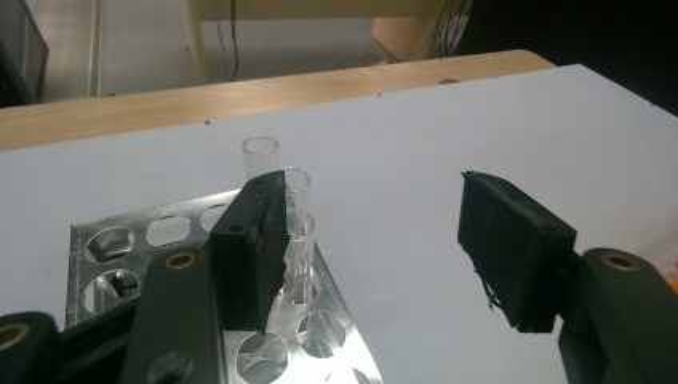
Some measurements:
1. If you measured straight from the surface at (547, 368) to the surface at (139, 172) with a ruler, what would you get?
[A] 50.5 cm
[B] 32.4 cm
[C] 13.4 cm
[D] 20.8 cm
[B]
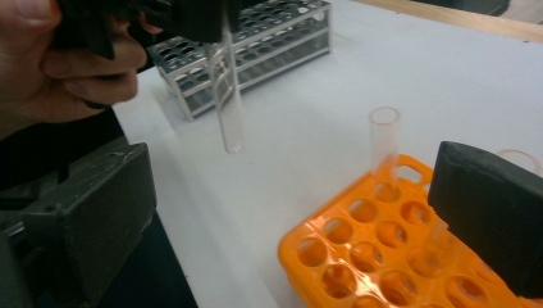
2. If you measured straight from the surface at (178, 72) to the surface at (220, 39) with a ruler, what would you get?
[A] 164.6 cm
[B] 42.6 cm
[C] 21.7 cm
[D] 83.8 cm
[C]
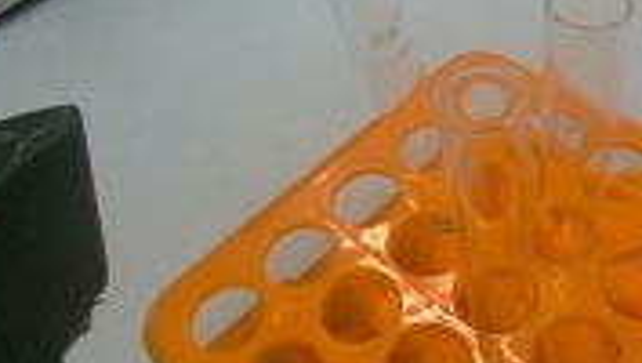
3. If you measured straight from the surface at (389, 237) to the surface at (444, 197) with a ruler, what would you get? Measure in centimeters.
1.8 cm.
